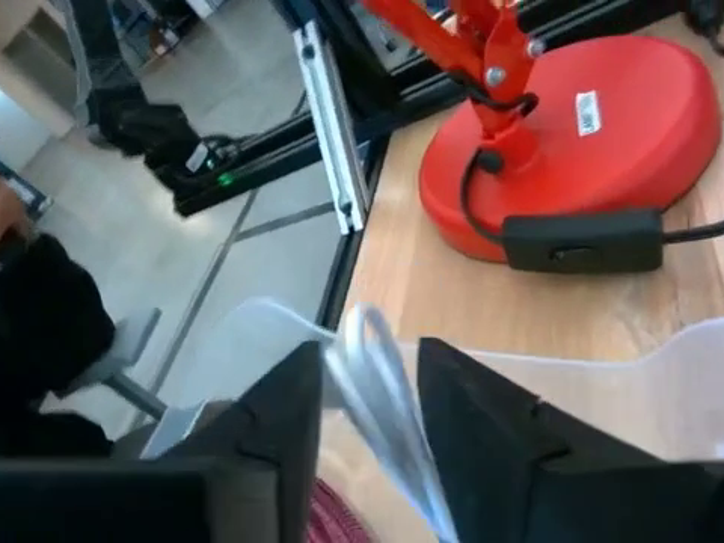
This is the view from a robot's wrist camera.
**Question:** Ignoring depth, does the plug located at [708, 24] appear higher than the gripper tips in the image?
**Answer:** yes

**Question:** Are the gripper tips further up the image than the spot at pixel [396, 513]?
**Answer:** yes

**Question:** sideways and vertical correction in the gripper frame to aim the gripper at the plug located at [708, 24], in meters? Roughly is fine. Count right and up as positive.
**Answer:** 0.19, 0.09

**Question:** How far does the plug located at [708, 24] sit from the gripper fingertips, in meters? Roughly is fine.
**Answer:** 0.28

